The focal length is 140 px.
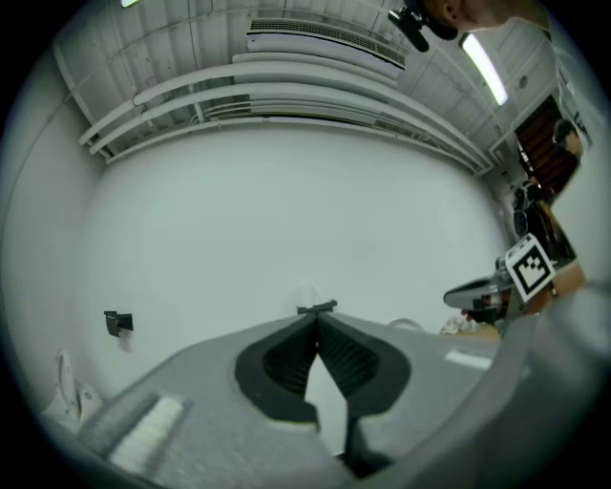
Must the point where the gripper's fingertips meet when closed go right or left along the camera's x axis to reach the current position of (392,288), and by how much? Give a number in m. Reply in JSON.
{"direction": "right", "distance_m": 0.524}

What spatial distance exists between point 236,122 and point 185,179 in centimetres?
72.5

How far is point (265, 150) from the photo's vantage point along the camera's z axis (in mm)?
1023

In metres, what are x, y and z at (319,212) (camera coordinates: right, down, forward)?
(0.063, -0.193, 0.891)

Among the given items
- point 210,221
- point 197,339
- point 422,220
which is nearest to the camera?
point 197,339

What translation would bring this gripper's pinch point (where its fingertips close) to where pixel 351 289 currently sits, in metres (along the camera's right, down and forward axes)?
(0.234, 0.214, 0.673)

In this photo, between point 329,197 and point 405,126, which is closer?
point 329,197

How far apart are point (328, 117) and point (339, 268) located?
156.5 cm

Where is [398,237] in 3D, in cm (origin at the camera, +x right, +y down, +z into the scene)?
(64.9, -4.2, 95.1)

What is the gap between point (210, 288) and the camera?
64.2 centimetres

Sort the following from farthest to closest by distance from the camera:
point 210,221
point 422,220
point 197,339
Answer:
point 422,220 > point 210,221 > point 197,339

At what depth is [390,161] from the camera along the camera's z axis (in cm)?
125.3

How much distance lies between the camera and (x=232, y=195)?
83.8cm

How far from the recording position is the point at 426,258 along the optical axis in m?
0.95

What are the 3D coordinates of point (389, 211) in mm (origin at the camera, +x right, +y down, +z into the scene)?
(610, -243, 1010)

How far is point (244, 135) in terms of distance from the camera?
106.7 centimetres

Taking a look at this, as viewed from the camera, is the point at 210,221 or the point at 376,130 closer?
the point at 210,221

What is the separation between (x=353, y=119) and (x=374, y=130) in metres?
0.26

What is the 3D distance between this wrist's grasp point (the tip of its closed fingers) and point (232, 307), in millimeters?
708

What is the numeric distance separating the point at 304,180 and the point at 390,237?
736mm

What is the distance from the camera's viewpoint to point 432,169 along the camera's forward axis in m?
1.44

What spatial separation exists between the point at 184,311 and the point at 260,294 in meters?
0.43

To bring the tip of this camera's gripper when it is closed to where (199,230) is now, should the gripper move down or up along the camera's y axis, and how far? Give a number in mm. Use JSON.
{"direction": "up", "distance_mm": 127}

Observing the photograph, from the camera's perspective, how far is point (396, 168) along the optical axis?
1.23 metres

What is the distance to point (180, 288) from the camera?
0.61 meters

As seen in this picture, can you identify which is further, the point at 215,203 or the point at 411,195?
the point at 411,195

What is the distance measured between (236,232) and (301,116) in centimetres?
138.7
